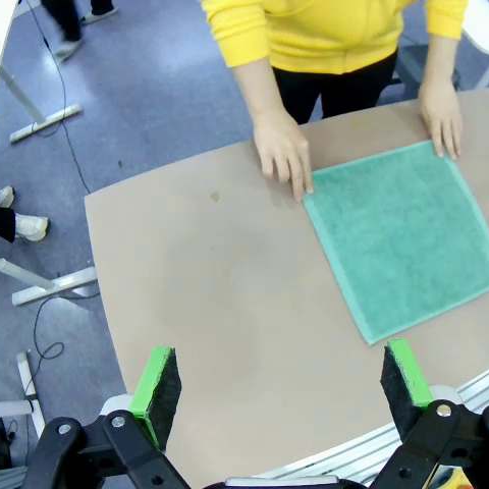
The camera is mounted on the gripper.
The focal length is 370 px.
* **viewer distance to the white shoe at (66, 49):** 1860 mm.
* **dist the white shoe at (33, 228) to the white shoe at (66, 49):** 1284 mm.
